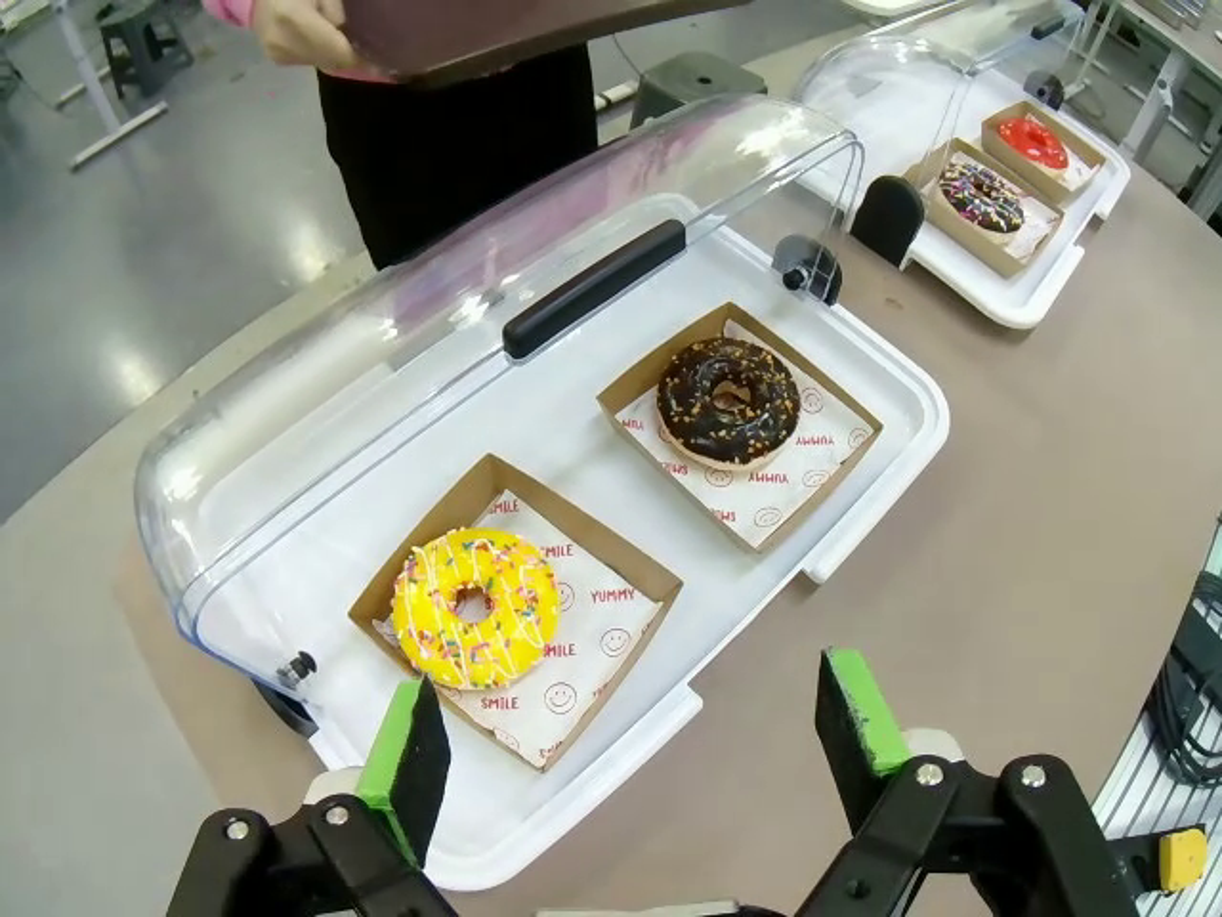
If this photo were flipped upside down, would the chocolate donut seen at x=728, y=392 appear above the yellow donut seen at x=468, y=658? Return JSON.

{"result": "no"}

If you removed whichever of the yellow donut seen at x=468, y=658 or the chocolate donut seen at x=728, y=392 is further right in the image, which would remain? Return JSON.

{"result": "the yellow donut"}

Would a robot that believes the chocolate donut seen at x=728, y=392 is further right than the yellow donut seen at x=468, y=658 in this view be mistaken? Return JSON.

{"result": "no"}

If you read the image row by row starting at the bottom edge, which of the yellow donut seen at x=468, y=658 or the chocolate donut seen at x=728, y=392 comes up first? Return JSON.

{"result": "the yellow donut"}

